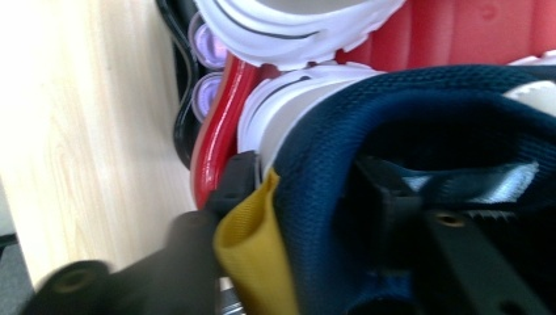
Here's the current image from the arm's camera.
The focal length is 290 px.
**Question:** Check the photo: how much farther is point (55, 159) than point (477, 19)? Use inches. Answer in a sentence.
**Answer:** I'd say 9.9 inches.

**Question:** Compare the depth of point (102, 129) and point (211, 53); which is closer to the camera? Tell me briefly.
**Answer:** Closer: point (211, 53)

**Question:** Estimate depth: point (49, 227). Use inches. Answer in a sentence.
**Answer:** The depth is 15.7 inches.

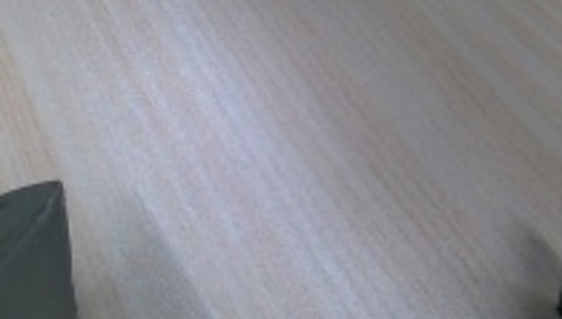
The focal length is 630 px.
**Question:** Estimate depth: point (308, 1). Use inches. Answer in a sentence.
**Answer:** The depth is 5.3 inches.

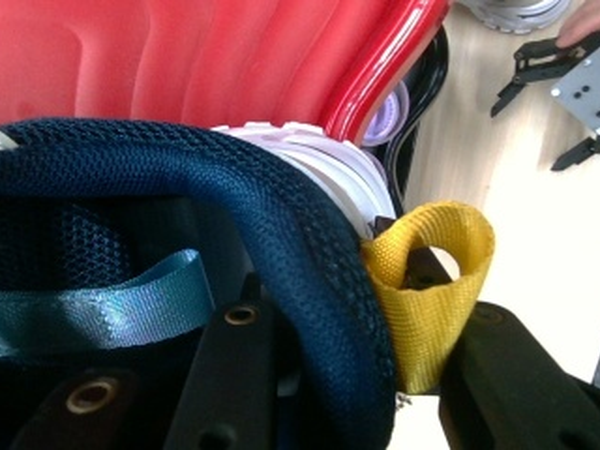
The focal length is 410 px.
**Question:** Estimate depth: point (518, 23). Use inches. Answer in a sentence.
**Answer:** The depth is 16.0 inches.

